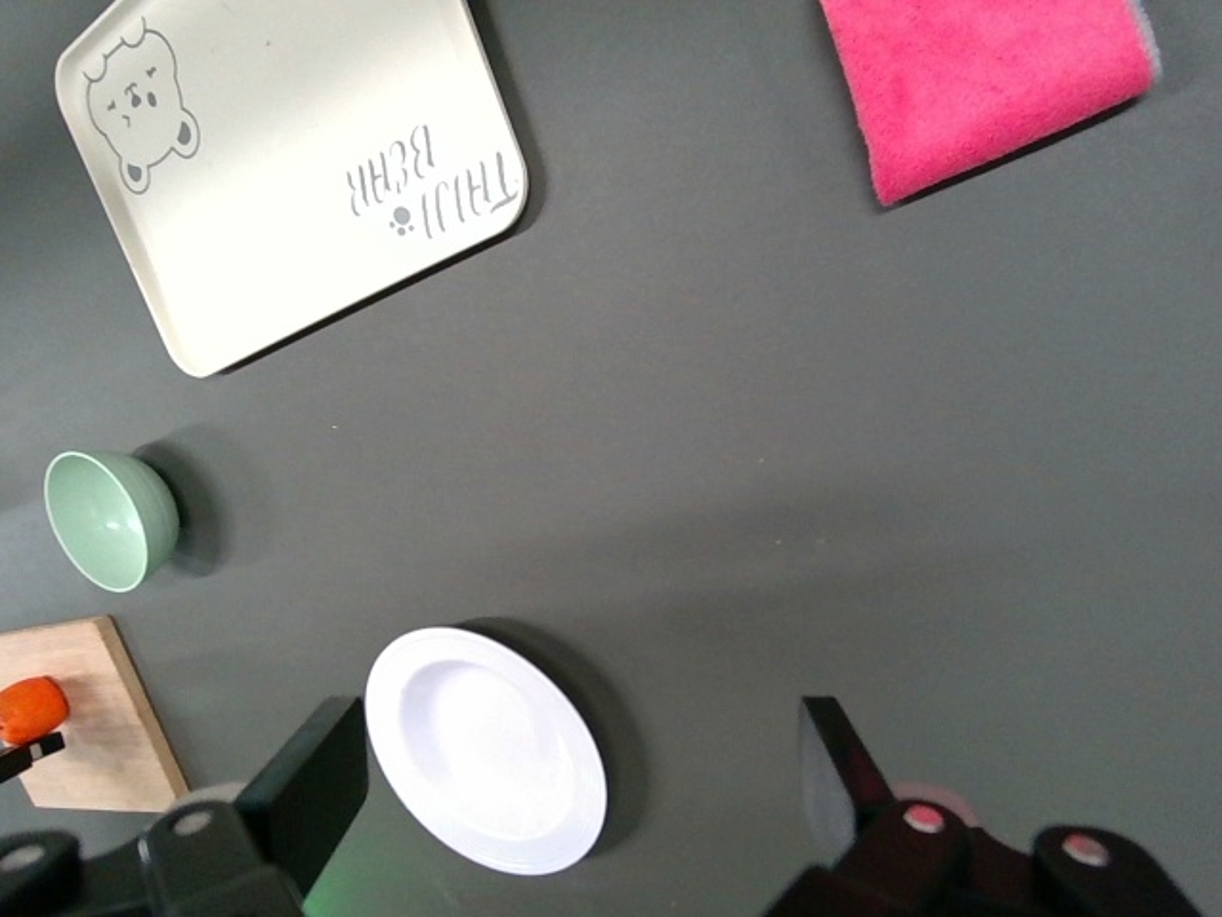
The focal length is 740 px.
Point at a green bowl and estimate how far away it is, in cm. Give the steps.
Position in the image: (111, 514)
Endpoints: (61, 455), (157, 567)
Size in pixels = sqrt((157 - 61)^2 + (567 - 455)^2) = 148 px
Real size: about 13.5 cm
Depth = focal length * real size / size in pixels = 740 * 13.5 / 148 = 67.5 cm
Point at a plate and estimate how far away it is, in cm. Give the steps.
Position in the image: (485, 749)
Endpoints: (384, 650), (585, 851)
Size in pixels = sqrt((585 - 384)^2 + (851 - 650)^2) = 284 px
Real size: about 21.7 cm
Depth = focal length * real size / size in pixels = 740 * 21.7 / 284 = 56.5 cm
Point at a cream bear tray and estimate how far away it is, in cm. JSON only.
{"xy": [291, 153], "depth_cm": 52.4}
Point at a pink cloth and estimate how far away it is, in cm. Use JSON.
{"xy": [957, 81], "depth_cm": 34.1}
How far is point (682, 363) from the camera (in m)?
0.452
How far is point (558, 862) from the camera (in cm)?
56.6
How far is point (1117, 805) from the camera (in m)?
0.417
